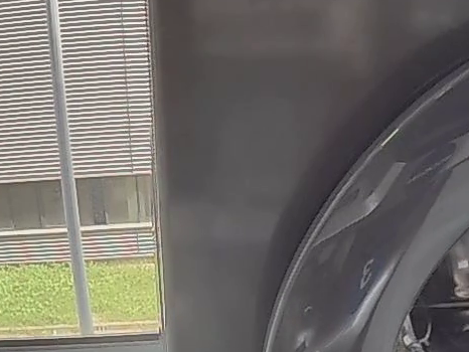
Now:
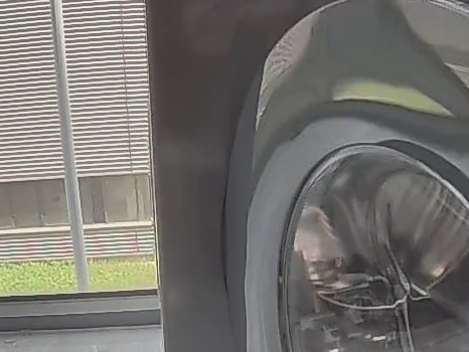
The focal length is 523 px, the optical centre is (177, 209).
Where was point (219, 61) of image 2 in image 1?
[276, 83]
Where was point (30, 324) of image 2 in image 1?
out of view
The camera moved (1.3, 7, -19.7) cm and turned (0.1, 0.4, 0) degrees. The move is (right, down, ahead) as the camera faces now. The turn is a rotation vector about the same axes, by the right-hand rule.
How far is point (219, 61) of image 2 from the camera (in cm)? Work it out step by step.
Match in image 1: (276, 83)
Lens distortion: small
With the camera's turn undone = (276, 83) rotated by (-0.1, -0.4, 0) degrees = (272, 84)
Disparity in x = 272 − 219 = 53 px
Pixels from centre = 272 − 177 = 95 px
Depth = (focal length × move right − pixels from centre × move ahead) / disparity = (523 × 1.3 − 95 × (-19.7)) / 53 = (679.9 − (-1871.5)) / 53 = 2551.4 / 53 = 48.1 cm
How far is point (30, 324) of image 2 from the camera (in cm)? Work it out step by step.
Match in image 1: out of view, so can't triangulate
Estimated depth ≈ 124.5 cm
